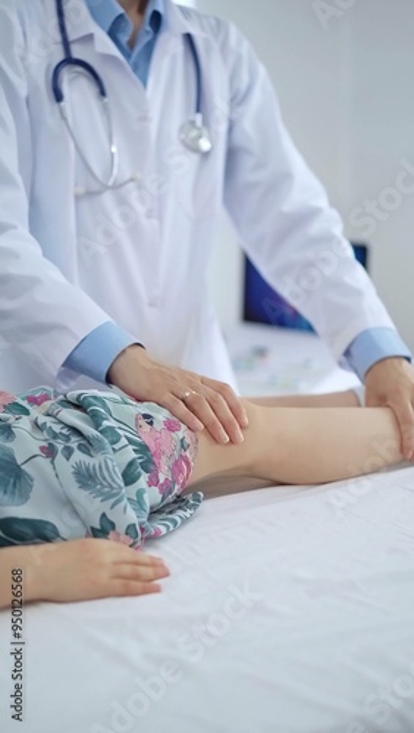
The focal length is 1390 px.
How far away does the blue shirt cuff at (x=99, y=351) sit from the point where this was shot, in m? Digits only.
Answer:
1.81
